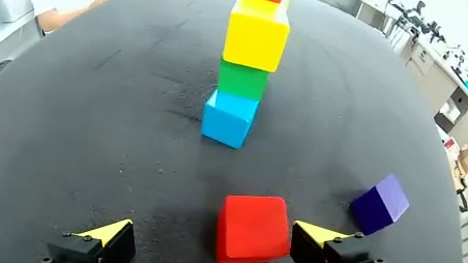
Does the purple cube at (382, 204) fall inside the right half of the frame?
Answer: yes
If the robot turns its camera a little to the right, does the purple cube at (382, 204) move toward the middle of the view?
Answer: yes
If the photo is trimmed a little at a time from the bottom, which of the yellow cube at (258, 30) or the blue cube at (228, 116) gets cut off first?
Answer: the blue cube
